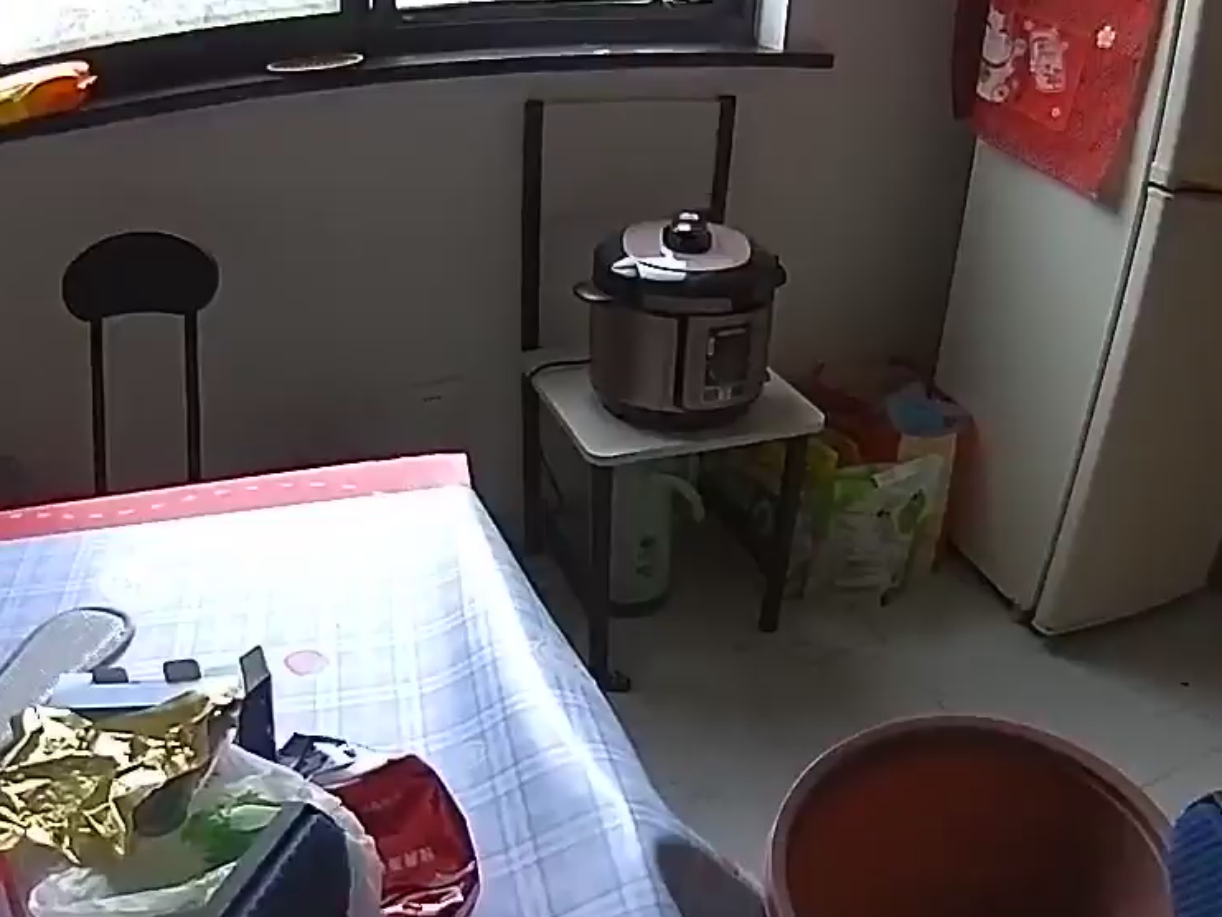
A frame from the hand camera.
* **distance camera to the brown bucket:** 0.68 metres
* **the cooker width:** 0.27 metres
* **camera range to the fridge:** 1.52 metres
